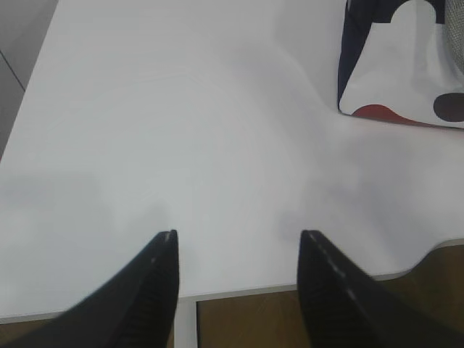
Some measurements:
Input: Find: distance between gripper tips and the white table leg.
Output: That's about 23.2 cm.
